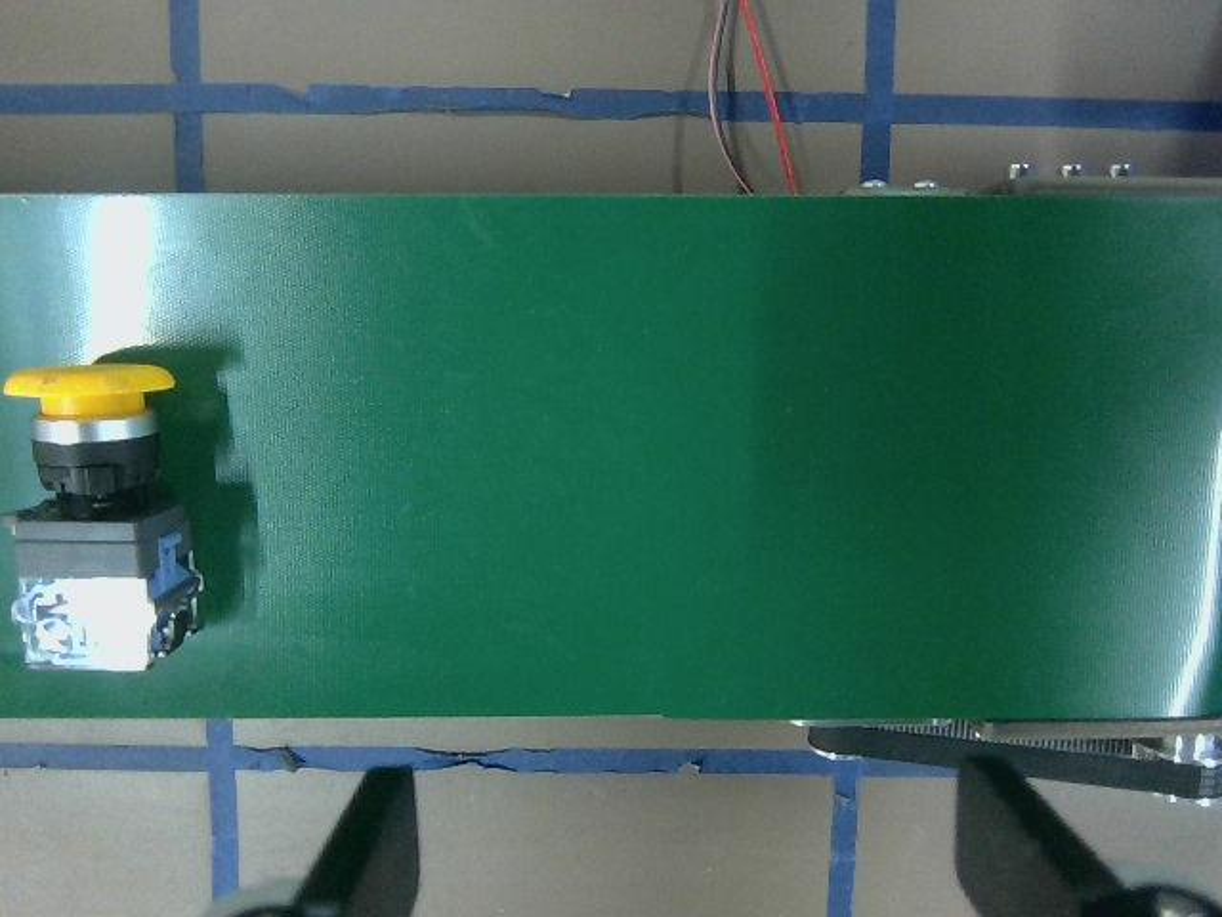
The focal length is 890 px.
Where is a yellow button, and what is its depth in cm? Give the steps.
Pixel: (94, 516)
Opposite edges: (99, 365), (110, 671)
Size in pixels = sqrt((110 - 99)^2 + (671 - 365)^2) = 306 px
Actual size: about 8.1 cm
Depth = focal length * actual size / size in pixels = 890 * 8.1 / 306 = 23.6 cm
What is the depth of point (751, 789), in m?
0.34
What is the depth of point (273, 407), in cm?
25.0
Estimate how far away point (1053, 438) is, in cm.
25.3
